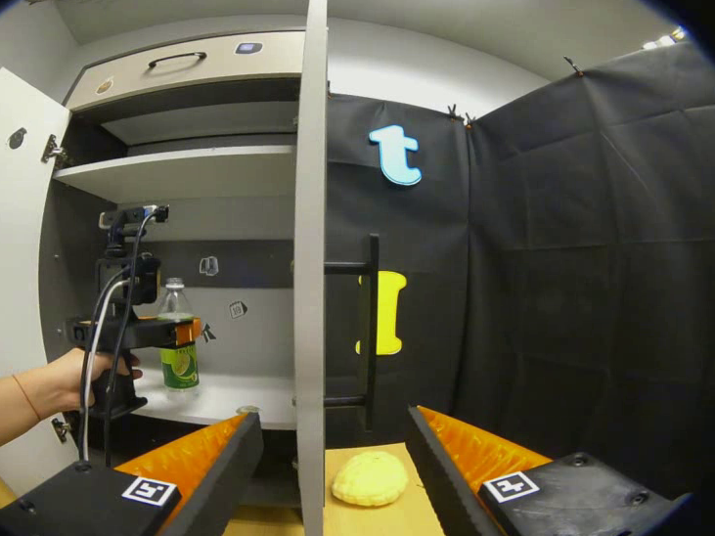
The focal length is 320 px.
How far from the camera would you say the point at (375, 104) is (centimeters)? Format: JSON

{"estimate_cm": 116.2}

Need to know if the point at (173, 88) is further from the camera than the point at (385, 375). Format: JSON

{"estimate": false}

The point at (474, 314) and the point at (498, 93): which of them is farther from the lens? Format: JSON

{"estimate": "point at (498, 93)"}

